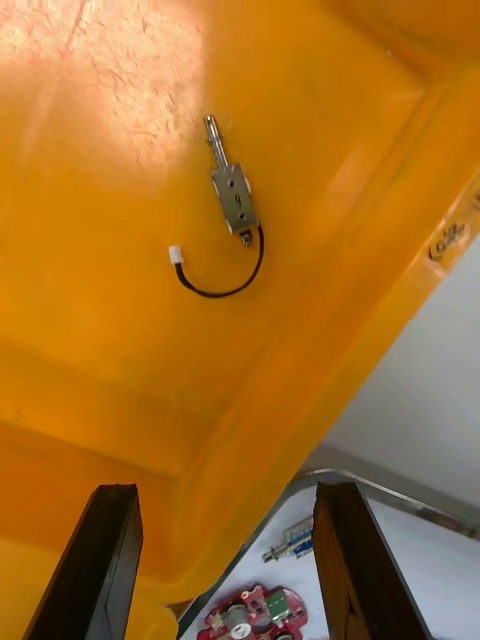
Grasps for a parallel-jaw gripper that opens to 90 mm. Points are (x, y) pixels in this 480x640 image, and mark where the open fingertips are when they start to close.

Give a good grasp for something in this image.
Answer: [[190, 186], [262, 162]]

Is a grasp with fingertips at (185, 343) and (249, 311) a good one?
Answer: No

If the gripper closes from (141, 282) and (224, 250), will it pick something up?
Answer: Yes

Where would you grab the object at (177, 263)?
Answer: [[158, 278], [208, 259]]

